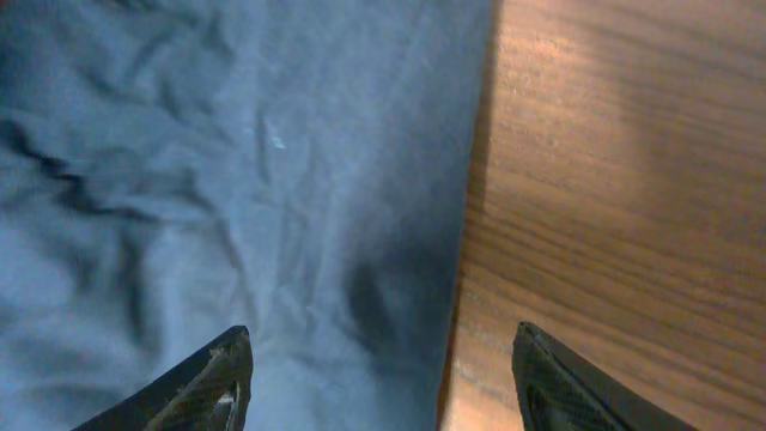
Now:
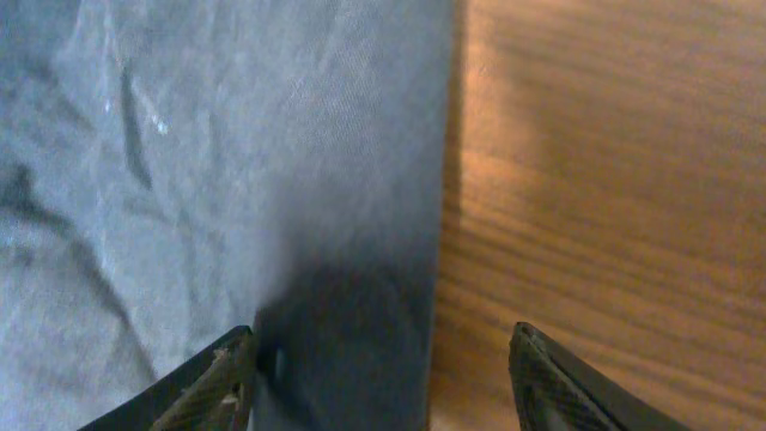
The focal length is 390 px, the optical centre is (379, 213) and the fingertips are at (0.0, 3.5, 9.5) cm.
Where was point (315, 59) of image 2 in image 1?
[383, 101]
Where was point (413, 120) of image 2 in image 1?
[448, 144]
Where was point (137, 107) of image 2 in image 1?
[265, 131]
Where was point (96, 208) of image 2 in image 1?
[234, 198]
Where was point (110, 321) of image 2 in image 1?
[233, 273]
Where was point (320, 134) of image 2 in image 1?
[383, 151]
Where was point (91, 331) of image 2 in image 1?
[222, 278]
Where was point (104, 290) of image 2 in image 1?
[232, 251]
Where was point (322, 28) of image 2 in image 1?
[389, 81]
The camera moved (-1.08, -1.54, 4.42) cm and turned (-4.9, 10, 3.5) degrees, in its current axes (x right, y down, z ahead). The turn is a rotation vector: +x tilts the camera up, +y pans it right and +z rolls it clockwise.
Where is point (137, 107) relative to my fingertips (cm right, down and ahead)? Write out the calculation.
Match in image 1: (265, 131)
Lens distortion: small
Corrected for the turn = (265, 131) rotated by (4.9, -10, -3.5) degrees = (176, 98)
Disparity in x = 176 - 137 = 39 px
Pixels from centre = 176 - 379 = -203 px
Depth = (focal length · move right - pixels from centre · move ahead) / disparity = (390 · (-1.08) - (-203) · 4.42) / 39 = (-421.2 - (-897.26)) / 39 = 476.06 / 39 = 12.2 cm
Right of the camera ≈ -7.7 cm
Down from the camera ≈ -3.4 cm
From the fingertips = (right, down, depth) - fingertips = (-7.7, -3.4, 12.2) - (0.0, 3.5, 9.5) = (-7.7, -6.9, 2.7) cm
Is that point where the fingertips would close? no
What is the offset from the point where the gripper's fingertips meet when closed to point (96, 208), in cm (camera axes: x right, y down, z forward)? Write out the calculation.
Match in image 1: (234, 198)
Lens distortion: small
Corrected for the turn = (234, 198) rotated by (4.9, -10, -3.5) degrees = (147, 174)
Disparity in x = 147 - 96 = 51 px
Pixels from centre = 147 - 379 = -232 px
Depth = (focal length · move right - pixels from centre · move ahead) / disparity = (390 · (-1.08) - (-232) · 4.42) / 51 = (-421.2 - (-1025.44)) / 51 = 604.24 / 51 = 11.8 cm
Right of the camera ≈ -8.7 cm
Down from the camera ≈ -0.1 cm
From the fingertips = (right, down, depth) - fingertips = (-8.7, -0.1, 11.8) - (0.0, 3.5, 9.5) = (-8.7, -3.6, 2.3) cm
Is that point where the fingertips would close? no
